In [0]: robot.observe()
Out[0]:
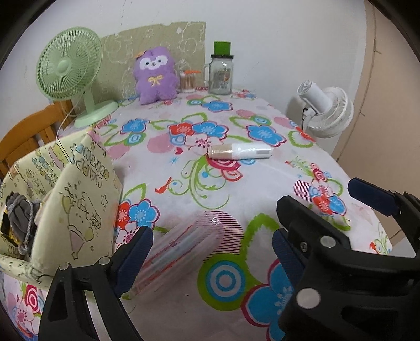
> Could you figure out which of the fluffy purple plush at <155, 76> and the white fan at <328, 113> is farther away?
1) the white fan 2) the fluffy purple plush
1
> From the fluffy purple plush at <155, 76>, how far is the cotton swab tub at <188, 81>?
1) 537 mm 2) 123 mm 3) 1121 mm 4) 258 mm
2
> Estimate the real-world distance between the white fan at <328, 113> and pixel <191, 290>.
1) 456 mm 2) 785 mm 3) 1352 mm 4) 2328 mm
2
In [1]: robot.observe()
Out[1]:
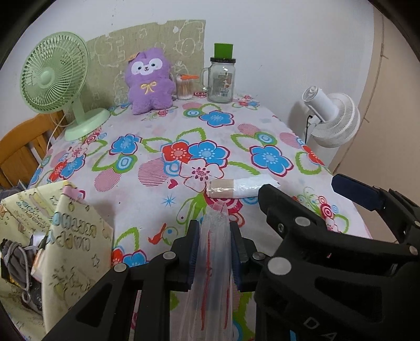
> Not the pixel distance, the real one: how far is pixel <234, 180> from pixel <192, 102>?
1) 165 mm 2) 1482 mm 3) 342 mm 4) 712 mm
3
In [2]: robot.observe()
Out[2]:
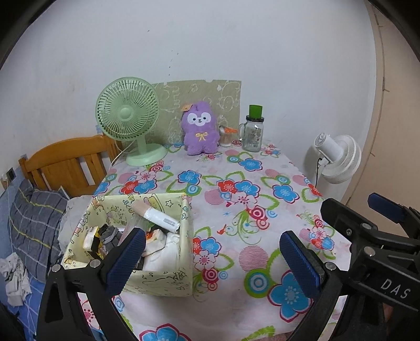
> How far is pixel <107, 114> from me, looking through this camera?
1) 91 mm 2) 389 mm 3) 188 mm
2
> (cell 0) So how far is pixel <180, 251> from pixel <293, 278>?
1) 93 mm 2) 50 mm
1
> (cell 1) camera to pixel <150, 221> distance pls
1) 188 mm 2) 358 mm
1
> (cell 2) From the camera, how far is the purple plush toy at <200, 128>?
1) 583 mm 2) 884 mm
1
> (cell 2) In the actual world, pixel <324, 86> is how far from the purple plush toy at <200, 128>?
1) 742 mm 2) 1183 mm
1
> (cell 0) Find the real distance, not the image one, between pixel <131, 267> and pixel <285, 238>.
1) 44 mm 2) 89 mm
2
